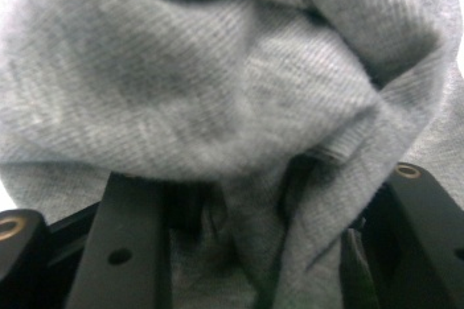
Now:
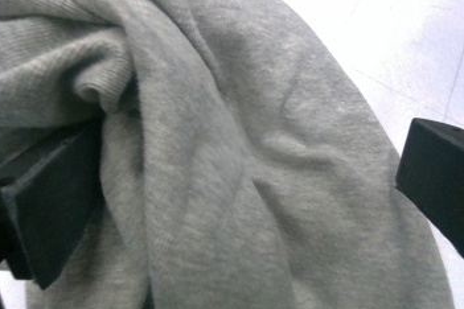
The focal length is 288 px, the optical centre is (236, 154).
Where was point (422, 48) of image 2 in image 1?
out of view
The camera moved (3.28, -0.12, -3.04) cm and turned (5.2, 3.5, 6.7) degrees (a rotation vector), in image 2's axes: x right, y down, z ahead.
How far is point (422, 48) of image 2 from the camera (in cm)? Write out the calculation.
In image 1: out of view, so can't triangulate
Estimated depth ≈ 22.5 cm
